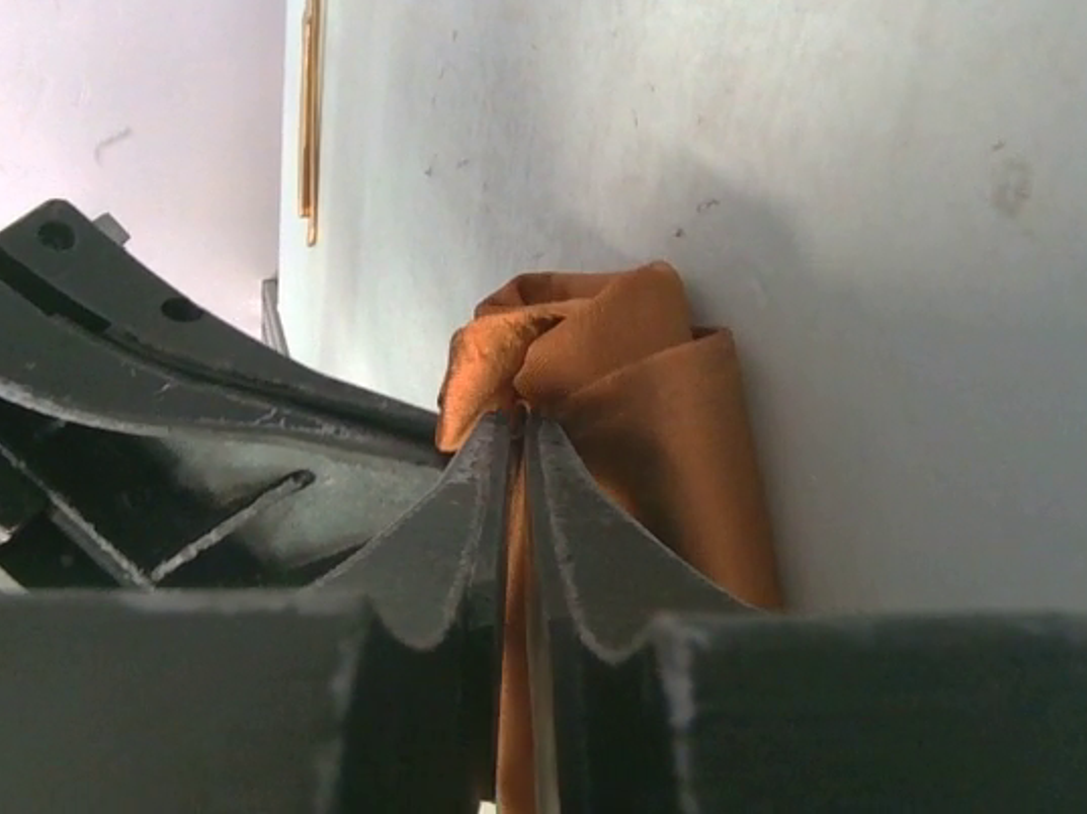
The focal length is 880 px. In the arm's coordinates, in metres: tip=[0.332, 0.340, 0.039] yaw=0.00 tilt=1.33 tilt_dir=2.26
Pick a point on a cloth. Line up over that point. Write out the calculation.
Cloth: pixel (579, 349)
Spot straight below the gripper: (655, 418)
Offset right in the picture: about 0.012 m (measured in the arm's xy plane; from this camera angle, the point appears left of the landing spot)
Offset up in the picture: about 0.014 m
Picture right, in the arm's axes = (cos(yaw), sin(yaw)) = (cos(0.00), sin(0.00)) = (1.000, 0.000)
Picture up, in the arm's axes = (-sin(yaw), cos(yaw)) = (0.000, 1.000)
Move = offset right * picture right + offset up * picture up = 0.012 * (1.000, 0.000) + 0.014 * (0.000, 1.000) = (0.012, 0.014) m
Goal = tip + move = (0.332, 0.340) + (0.012, 0.014) = (0.344, 0.354) m
Distance to move = sqrt(0.012^2 + 0.014^2) = 0.018 m
Lined up before moving (within 0.02 m)? 0.018 < 0.02, so yes
